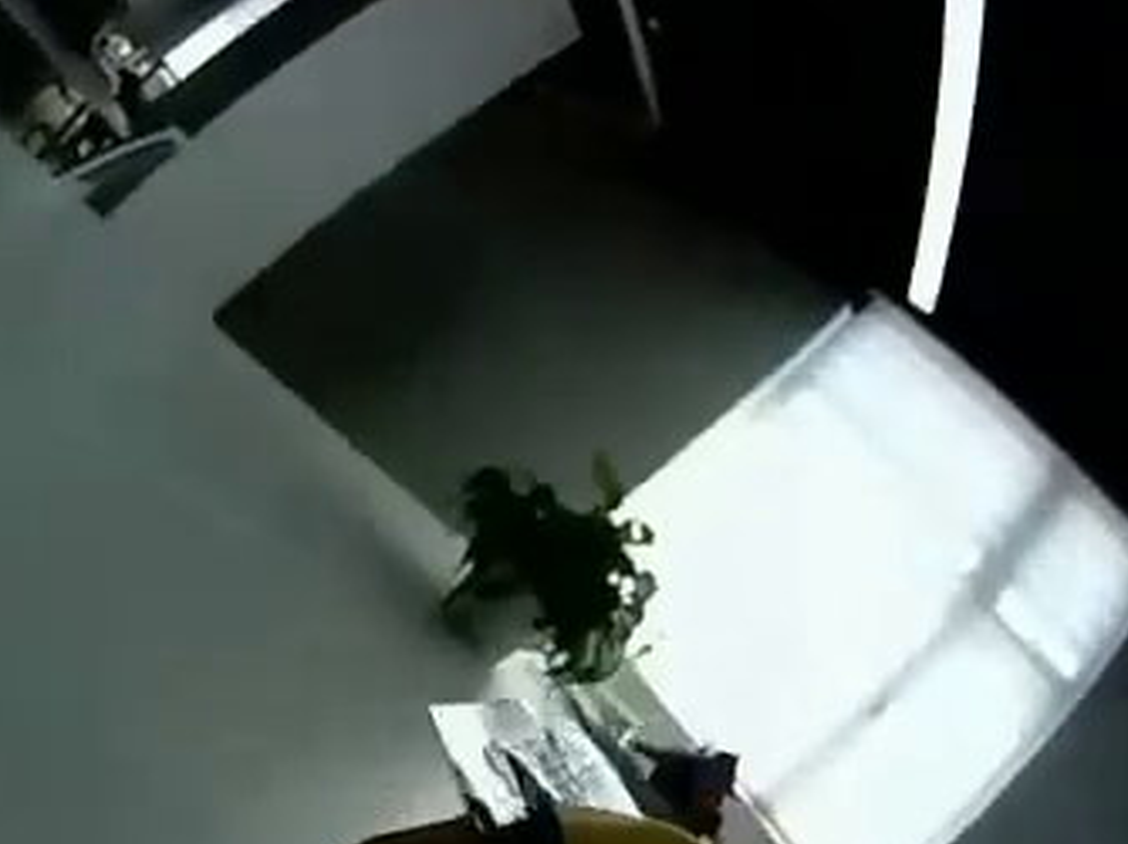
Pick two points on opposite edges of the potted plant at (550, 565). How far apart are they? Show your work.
Actual size ~ 30.9 cm
Endpoints: (550, 487), (550, 673)
Size in the image = 673 - 487 = 186 px
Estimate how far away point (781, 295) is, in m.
2.897
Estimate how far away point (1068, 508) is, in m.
2.200
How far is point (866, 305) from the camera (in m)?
2.795
